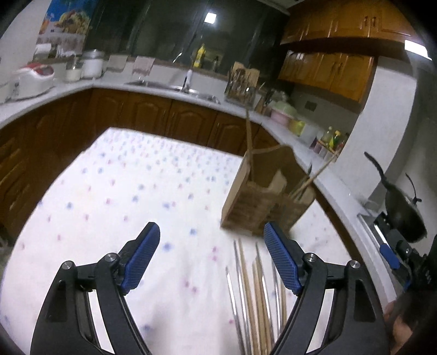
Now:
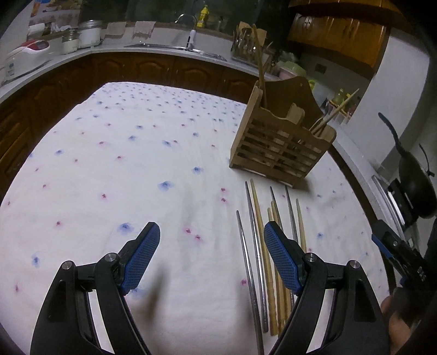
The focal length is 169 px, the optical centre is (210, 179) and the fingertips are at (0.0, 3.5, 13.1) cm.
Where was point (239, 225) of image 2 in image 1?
[227, 278]
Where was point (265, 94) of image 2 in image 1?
[252, 168]
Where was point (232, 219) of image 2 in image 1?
[221, 273]
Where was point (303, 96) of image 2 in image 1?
[288, 162]
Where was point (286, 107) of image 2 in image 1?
[271, 174]
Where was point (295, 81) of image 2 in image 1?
[280, 151]
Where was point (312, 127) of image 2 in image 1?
[293, 190]
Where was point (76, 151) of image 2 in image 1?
[84, 207]
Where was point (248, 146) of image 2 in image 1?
[237, 212]
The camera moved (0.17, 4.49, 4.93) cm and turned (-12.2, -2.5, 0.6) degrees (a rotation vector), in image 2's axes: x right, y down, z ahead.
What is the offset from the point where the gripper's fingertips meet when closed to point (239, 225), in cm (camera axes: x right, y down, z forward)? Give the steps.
Match in image 1: (227, 278)
Lens distortion: too large to triangulate
Depth by eye: about 21.4 cm
Right of the camera: about 3.8 cm
Down from the camera: about 6.0 cm
Offset = (right, down, depth) - fingertips = (3.8, 6.0, 21.4) - (0.0, 3.5, 13.1) = (3.8, 2.5, 8.3) cm
Would closing now pinch that exact spot? no
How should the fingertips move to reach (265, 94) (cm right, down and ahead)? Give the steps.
Match in image 1: (252, 168)
Lens distortion: too large to triangulate
Depth by eye: about 21.4 cm
Right of the camera: about 8.0 cm
Down from the camera: about -12.5 cm
Offset = (right, down, depth) - fingertips = (8.0, -12.5, 21.4) - (0.0, 3.5, 13.1) = (8.0, -16.0, 8.3) cm
Would closing now pinch that exact spot? no
